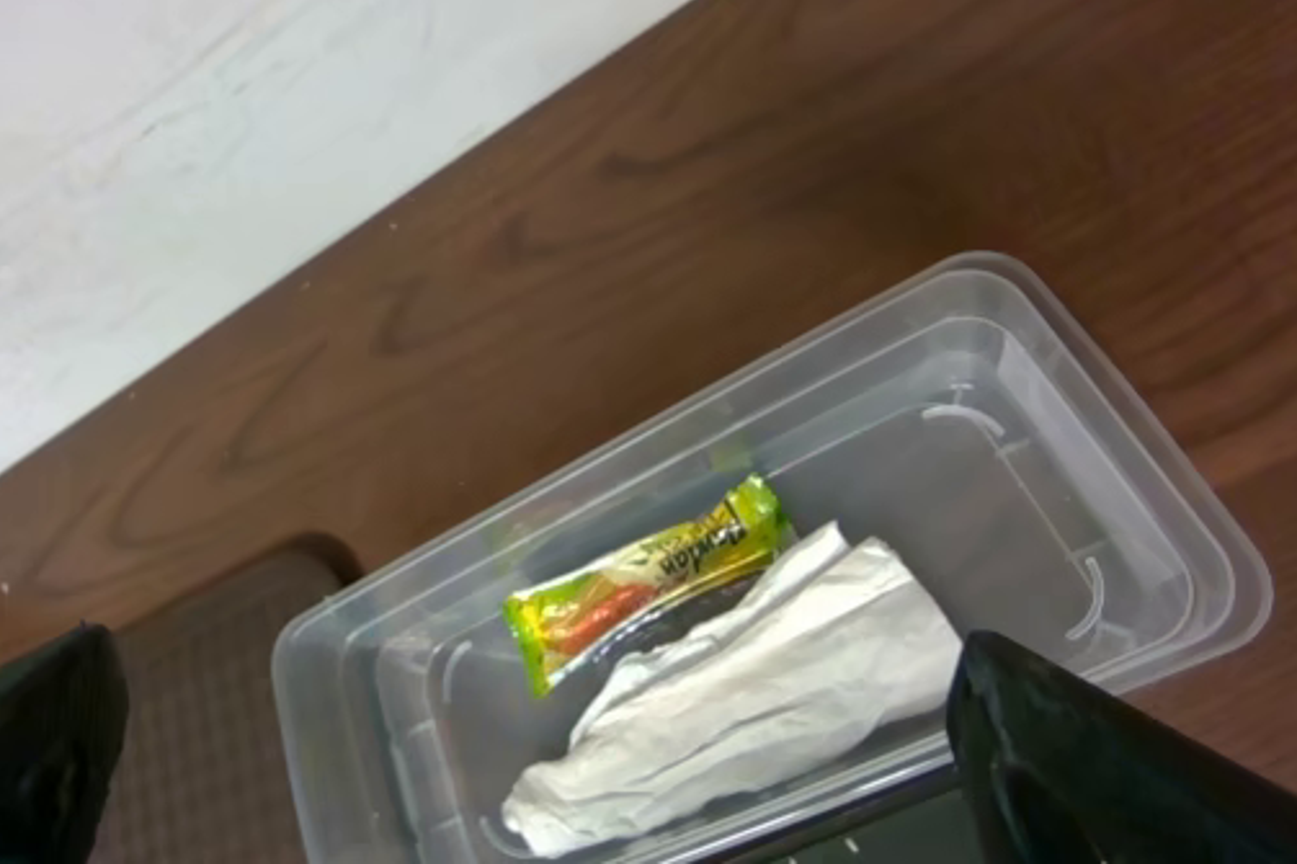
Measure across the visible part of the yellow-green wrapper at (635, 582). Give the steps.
True size ≈ 13.0 cm
Edges: (522, 648), (777, 501)
Size in pixels = √((777 − 522)² + (648 − 501)²) = 294 px
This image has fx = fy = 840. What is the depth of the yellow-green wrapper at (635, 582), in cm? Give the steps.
Distance = focal length × true size ÷ size in pixels = 840 × 13.0 ÷ 294 = 37.1 cm
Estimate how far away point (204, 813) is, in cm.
46.3
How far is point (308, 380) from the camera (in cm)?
53.0
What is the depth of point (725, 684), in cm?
33.2
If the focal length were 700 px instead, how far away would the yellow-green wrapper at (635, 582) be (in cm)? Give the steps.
Distance = focal length × true size ÷ size in pixels = 700 × 13.0 ÷ 294 = 31.0 cm
